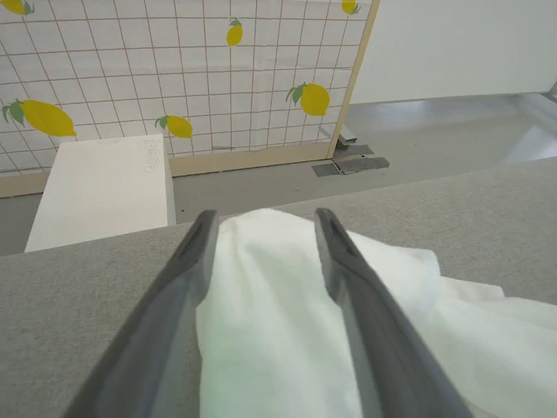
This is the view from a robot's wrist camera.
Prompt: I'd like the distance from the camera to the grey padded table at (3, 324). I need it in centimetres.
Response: 14.7 centimetres.

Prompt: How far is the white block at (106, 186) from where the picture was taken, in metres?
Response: 0.512 metres.

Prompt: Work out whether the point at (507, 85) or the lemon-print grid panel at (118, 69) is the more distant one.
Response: The point at (507, 85).

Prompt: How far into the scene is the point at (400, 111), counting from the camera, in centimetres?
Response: 114.7 centimetres.

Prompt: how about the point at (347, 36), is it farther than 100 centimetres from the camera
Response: No.

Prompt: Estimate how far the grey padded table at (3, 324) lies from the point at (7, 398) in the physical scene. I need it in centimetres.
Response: 4.4 centimetres.

